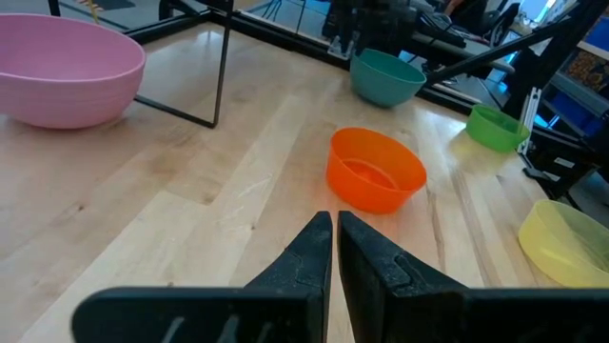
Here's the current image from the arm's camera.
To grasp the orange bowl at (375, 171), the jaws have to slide right.
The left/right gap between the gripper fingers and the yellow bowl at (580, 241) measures 34 cm right.
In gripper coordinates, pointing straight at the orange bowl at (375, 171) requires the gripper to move down.
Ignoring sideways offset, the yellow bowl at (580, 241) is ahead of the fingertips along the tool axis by 24 cm.
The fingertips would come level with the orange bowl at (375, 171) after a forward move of 28 cm.
